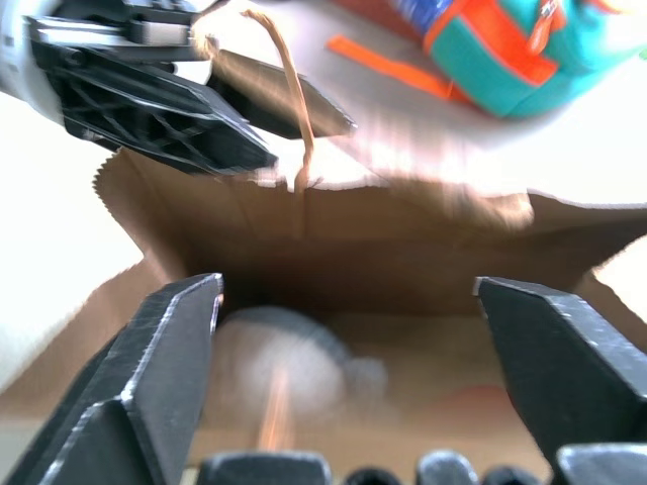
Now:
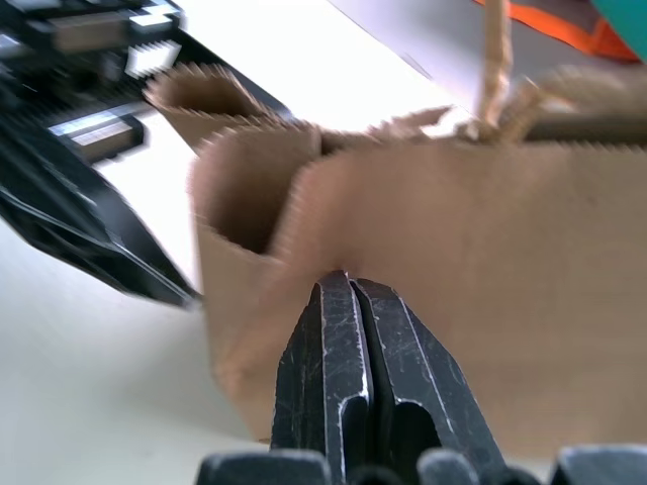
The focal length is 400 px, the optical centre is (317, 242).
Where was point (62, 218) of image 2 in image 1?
moved
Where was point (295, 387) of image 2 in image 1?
on the gripper
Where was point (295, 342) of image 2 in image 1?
on the gripper
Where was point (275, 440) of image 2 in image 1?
on the gripper
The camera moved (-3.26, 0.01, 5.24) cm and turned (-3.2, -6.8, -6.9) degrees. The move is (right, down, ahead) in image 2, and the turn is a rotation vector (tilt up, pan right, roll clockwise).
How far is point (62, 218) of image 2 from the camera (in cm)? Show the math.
Match in image 1: it moved, so can't triangulate
Depth ~ 9.7 cm
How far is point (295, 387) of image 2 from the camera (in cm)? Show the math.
Match in image 1: it moves with the camera, so can't triangulate
Depth ~ 6.2 cm
